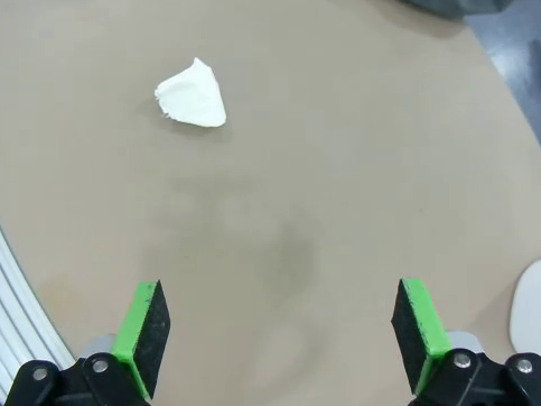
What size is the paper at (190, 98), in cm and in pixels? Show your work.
Actual size ≈ 5.7 cm
Endpoints: (162, 110), (218, 88)
Size in pixels = √((218 - 162)² + (110 - 88)²) = 60 px
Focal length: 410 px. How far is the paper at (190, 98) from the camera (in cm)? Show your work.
Depth = focal length × actual size / size in pixels = 410 × 5.7 / 60 = 39.0 cm
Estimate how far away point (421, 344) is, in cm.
10.1
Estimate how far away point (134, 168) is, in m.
0.378
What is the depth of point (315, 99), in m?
0.418
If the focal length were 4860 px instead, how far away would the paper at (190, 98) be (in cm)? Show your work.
Depth = focal length × actual size / size in pixels = 4860 × 5.7 / 60 = 461.7 cm
